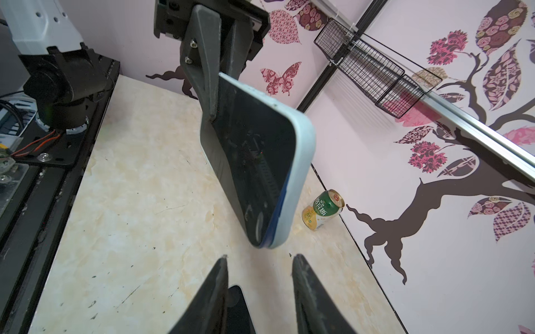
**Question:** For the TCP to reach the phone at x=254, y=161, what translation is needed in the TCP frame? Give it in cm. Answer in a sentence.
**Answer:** In the end effector's own frame, reaching the phone at x=254, y=161 takes a move of 0.2 cm left, 3.9 cm up and 3.2 cm forward.

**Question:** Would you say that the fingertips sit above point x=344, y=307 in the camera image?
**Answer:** Yes.

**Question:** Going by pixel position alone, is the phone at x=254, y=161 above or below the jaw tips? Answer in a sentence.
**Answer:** The phone at x=254, y=161 appears above the jaw tips in the shot.

